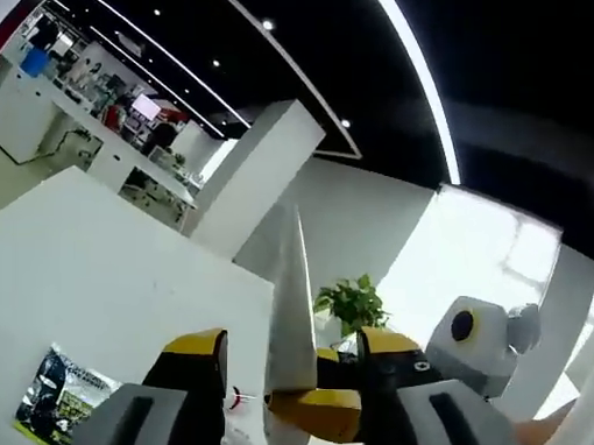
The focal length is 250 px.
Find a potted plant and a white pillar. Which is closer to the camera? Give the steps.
Potted plant: pixel (353, 302), depth ≈ 108.1 cm
White pillar: pixel (254, 174), depth ≈ 293.6 cm
Compare the depths: 108.1 < 293.6
Closer to the camera: potted plant
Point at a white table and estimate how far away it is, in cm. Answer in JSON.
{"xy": [80, 274], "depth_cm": 34.8}
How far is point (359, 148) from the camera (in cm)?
339.1
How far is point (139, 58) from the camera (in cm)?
391.3
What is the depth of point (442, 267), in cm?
219.3
